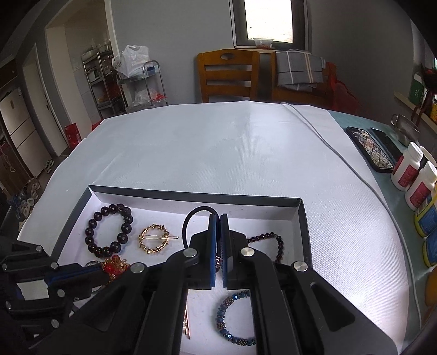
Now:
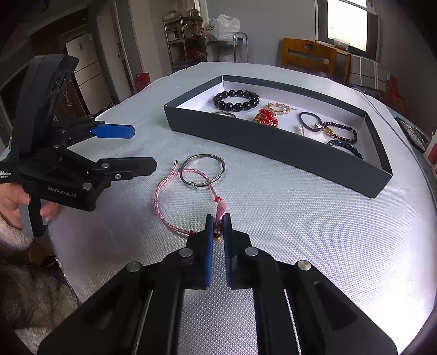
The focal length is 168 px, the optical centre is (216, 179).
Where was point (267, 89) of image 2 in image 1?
[139, 199]
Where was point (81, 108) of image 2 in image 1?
[24, 171]
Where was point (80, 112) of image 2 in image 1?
[25, 176]
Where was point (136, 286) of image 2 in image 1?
on the gripper
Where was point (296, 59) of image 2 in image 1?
[215, 75]
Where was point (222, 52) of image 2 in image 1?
[137, 87]
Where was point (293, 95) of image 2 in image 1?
[175, 203]
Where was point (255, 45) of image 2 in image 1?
[169, 70]
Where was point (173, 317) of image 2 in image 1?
on the gripper
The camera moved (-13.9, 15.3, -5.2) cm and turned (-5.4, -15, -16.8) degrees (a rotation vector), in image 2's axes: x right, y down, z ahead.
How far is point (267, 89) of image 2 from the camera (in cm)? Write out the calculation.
In image 1: (139, 199)
Lens distortion: too large to triangulate
Depth ≈ 27.1 cm
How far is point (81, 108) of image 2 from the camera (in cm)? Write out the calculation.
In image 1: (24, 171)
Lens distortion: too large to triangulate
Depth ≈ 221.3 cm
